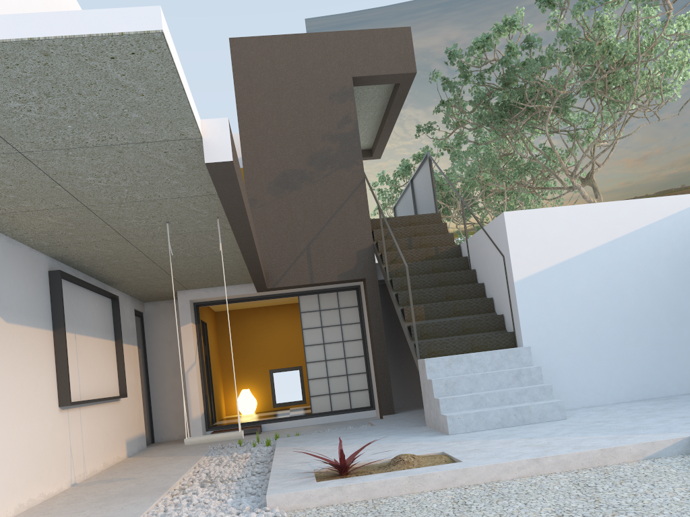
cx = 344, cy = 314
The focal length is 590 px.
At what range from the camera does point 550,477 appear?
150 inches

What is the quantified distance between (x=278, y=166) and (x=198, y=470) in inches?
183

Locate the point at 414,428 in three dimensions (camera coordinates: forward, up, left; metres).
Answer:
(6.42, -1.23, -0.75)

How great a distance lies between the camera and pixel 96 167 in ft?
11.9

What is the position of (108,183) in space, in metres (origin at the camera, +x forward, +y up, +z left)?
(3.90, 0.86, 1.55)

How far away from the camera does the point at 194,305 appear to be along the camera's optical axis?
29.5 feet

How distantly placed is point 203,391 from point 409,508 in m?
5.96

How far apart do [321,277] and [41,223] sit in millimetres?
4421

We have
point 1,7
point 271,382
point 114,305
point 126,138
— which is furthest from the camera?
point 271,382

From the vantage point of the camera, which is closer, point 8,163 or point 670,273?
point 8,163

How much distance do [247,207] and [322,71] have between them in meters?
4.98

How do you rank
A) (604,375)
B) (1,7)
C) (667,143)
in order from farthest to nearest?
(667,143) → (604,375) → (1,7)

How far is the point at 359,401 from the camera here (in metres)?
9.17

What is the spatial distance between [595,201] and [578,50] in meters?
2.21

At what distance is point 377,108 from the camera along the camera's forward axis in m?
10.4

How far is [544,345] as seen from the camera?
6509mm

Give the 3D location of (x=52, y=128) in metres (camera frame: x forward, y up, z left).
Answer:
(3.03, 0.95, 1.49)

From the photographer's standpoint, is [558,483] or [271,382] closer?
[558,483]

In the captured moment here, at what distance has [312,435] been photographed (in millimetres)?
6903

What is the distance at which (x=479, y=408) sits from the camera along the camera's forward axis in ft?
19.1

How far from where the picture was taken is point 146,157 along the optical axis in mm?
3553

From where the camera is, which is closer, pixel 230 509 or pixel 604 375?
pixel 230 509

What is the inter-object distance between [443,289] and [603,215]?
6.58ft
